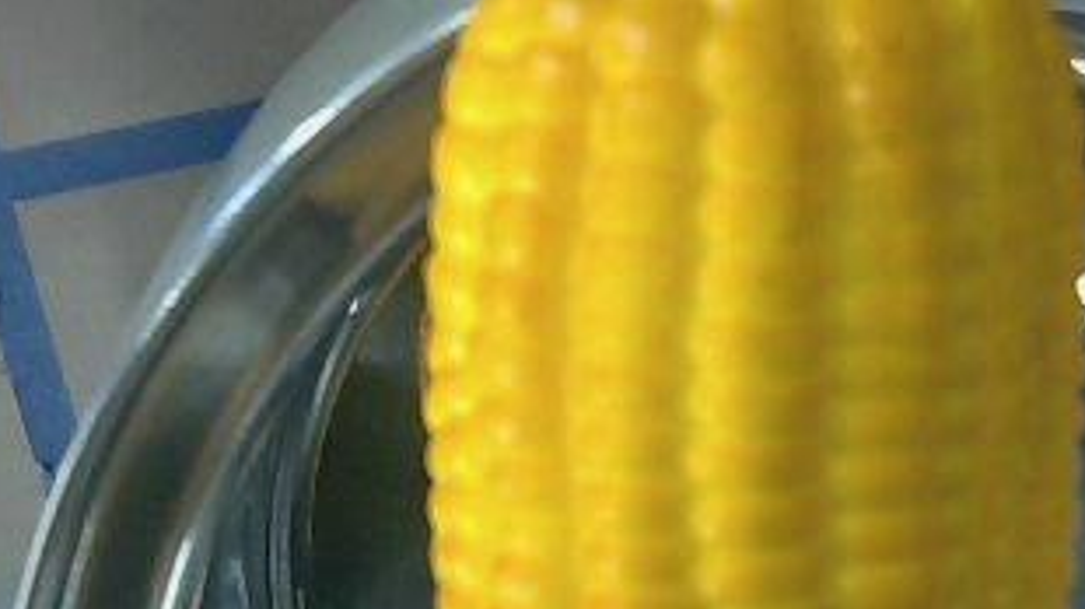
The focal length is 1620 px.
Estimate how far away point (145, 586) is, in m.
0.196
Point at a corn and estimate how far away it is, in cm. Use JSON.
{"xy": [754, 341], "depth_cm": 10.6}
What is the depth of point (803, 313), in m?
0.105
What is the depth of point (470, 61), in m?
0.113
